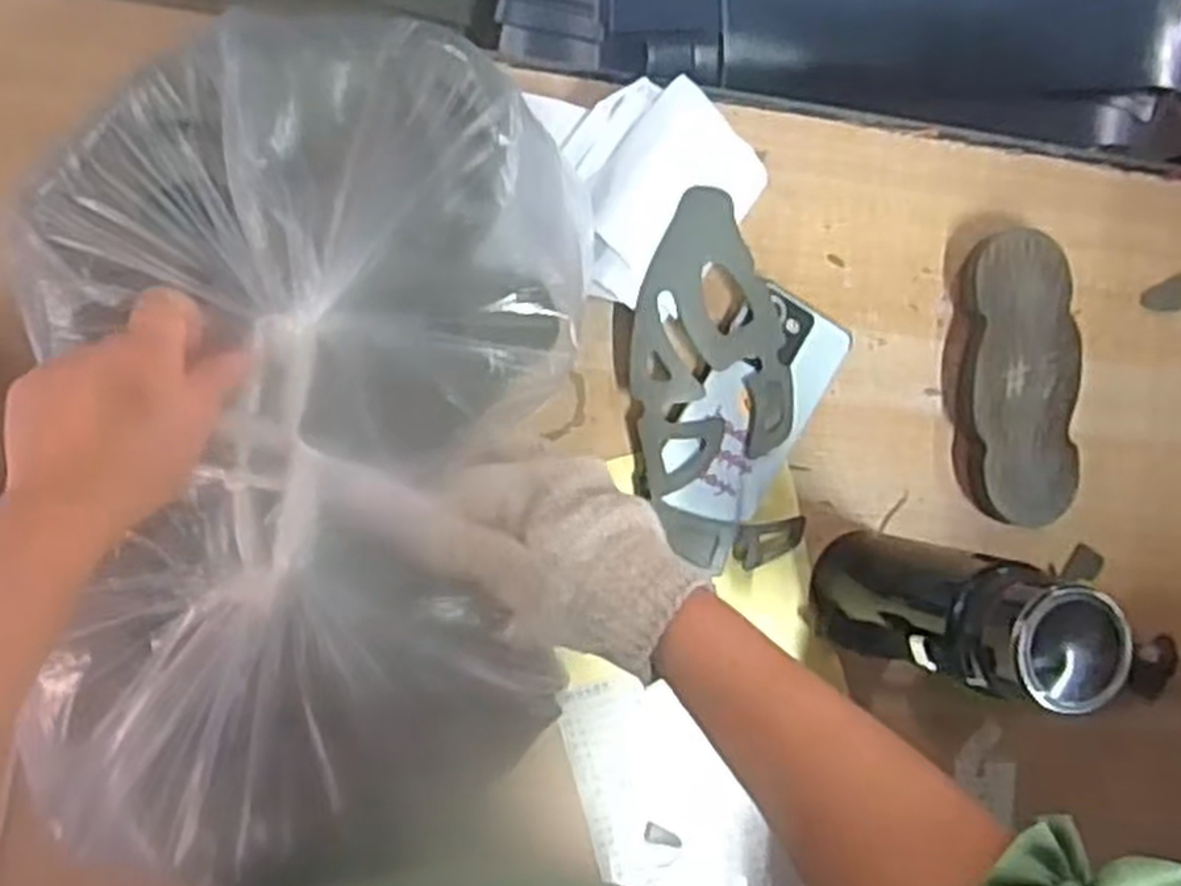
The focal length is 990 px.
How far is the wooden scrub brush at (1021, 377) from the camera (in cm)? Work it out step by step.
Edge pixels: (1017, 224), (1007, 526)
Real size across the view ~ 20.8 cm
Apparent size = sqrt((1017 - 1007)**2 + (526 - 224)**2) = 302 px
Distance from the camera = focal length * real size / apparent size = 990 * 20.8 / 302 = 68.2 cm
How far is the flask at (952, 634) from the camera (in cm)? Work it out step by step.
Edge pixels: (811, 569), (1133, 667)
Real size across the view ~ 19.7 cm
Apparent size = sqrt((1133 - 811)**2 + (667 - 569)**2) = 337 px
Distance from the camera = focal length * real size / apparent size = 990 * 19.7 / 337 = 57.9 cm
